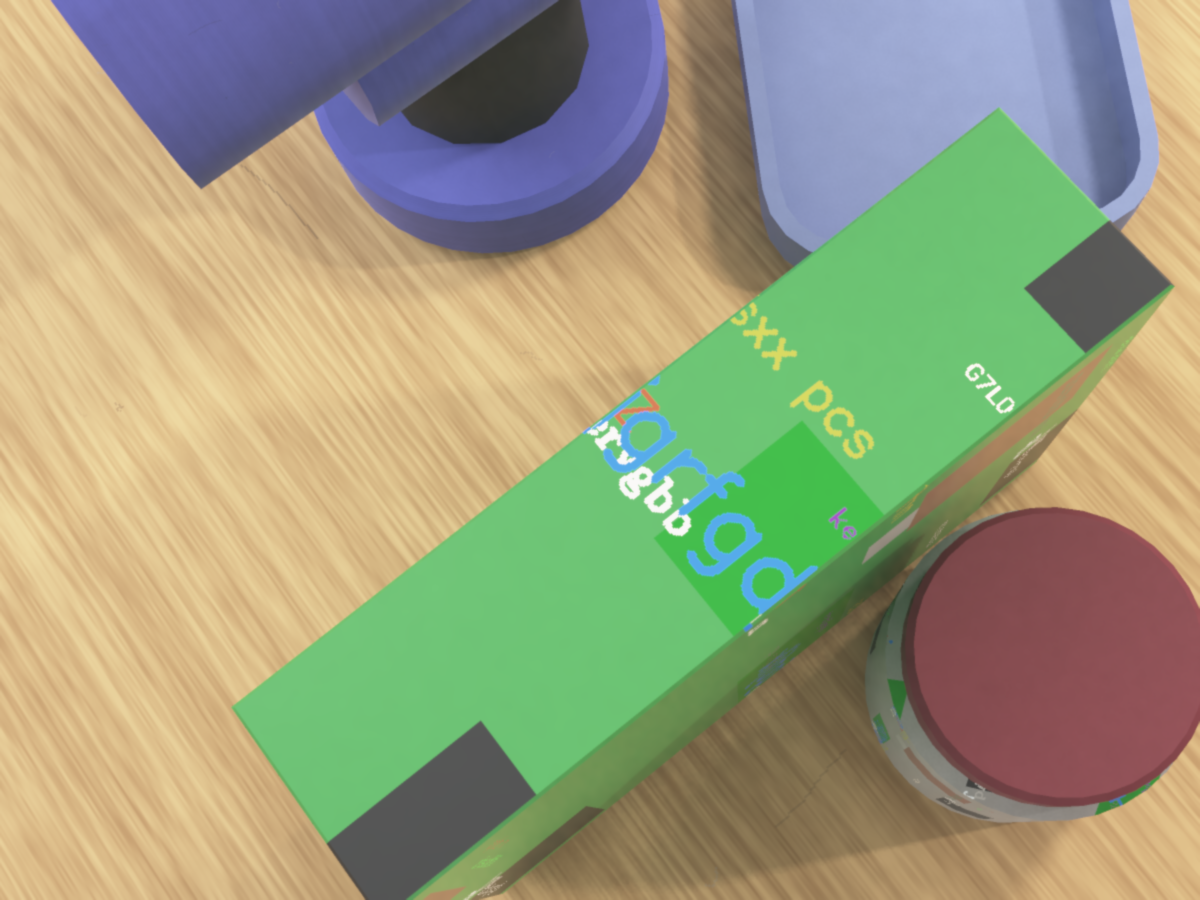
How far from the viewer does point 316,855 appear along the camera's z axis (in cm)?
47.1

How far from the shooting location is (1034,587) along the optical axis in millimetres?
377

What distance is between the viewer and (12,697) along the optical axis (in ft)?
1.615

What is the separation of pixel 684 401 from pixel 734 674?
0.086 m

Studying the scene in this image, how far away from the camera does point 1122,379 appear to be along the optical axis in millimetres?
485

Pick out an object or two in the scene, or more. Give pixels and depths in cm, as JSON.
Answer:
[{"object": "box", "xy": [706, 526], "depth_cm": 32.0}]

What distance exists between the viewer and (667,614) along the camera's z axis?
0.317m

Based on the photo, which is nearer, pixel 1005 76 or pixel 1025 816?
pixel 1025 816

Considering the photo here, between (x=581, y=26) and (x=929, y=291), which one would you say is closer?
(x=929, y=291)

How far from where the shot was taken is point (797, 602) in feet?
1.105

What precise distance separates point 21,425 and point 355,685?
252 millimetres

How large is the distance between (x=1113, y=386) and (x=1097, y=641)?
0.137m

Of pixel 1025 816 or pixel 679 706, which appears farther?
pixel 1025 816

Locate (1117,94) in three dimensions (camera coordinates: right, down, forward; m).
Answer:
(0.171, -0.118, 0.499)

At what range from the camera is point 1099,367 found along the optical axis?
1.183 feet

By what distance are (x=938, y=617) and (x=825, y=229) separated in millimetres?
171

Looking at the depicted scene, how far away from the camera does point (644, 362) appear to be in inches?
19.71

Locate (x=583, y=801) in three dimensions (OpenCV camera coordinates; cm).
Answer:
(-0.4, 9.0, 38.7)
